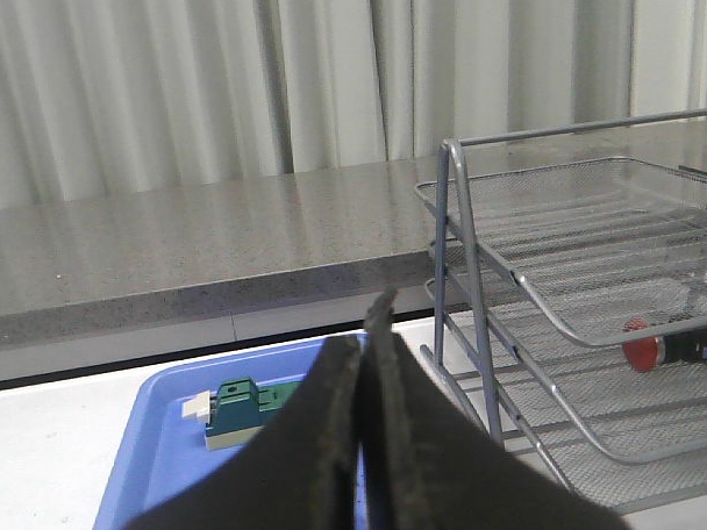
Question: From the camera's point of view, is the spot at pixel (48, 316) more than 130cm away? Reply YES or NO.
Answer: NO

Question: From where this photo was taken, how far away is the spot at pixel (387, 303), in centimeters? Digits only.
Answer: 14.2

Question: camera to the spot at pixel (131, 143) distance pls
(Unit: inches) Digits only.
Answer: 46.3

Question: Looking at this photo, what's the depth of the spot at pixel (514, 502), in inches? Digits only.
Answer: 2.6

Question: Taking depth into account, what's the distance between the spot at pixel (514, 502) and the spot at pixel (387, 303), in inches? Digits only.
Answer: 3.1

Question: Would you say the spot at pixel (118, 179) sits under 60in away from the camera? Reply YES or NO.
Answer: YES

